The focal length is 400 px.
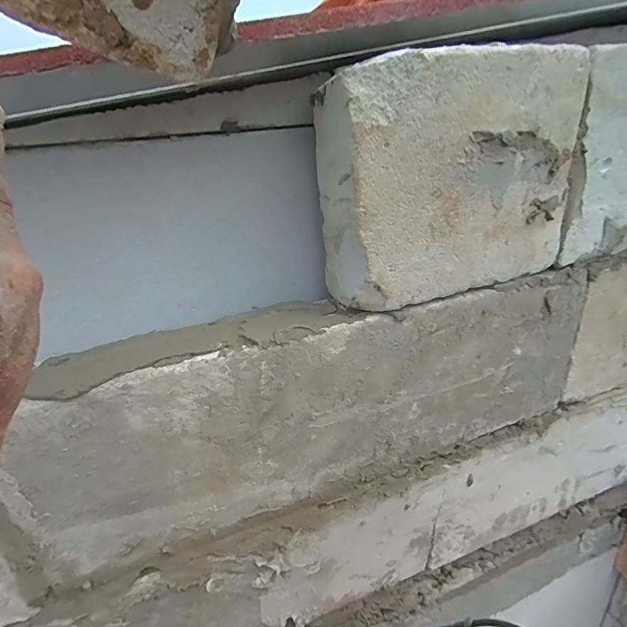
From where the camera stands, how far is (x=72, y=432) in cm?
29.1

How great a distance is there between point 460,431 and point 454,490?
96 mm

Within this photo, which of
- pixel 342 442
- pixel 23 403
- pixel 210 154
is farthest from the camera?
pixel 342 442

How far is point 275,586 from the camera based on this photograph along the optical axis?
0.441m

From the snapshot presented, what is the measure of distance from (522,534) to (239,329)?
58.8cm

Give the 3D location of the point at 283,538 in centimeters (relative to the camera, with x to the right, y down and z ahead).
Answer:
(-3.2, 24.4, 41.7)

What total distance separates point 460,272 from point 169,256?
0.910 feet

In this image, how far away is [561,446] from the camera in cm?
57.1

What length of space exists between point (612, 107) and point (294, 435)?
434 millimetres

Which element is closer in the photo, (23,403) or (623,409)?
(23,403)

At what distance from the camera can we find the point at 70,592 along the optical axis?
0.339 meters

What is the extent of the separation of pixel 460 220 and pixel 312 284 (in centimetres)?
16.5

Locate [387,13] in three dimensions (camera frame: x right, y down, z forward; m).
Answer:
(0.055, -0.225, 0.313)

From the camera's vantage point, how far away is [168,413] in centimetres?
31.8

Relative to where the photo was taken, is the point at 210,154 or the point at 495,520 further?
the point at 495,520

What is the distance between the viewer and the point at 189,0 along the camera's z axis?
197 millimetres

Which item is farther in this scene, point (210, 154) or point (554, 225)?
point (554, 225)

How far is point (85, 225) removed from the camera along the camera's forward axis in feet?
1.141

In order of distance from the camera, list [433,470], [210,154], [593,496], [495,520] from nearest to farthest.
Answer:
[210,154] → [433,470] → [495,520] → [593,496]

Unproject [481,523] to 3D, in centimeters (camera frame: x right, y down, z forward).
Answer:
(24.4, 30.7, 56.5)

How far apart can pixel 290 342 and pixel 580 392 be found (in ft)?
1.457

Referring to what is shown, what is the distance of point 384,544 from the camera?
1.636 ft

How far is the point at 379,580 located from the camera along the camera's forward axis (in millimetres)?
521
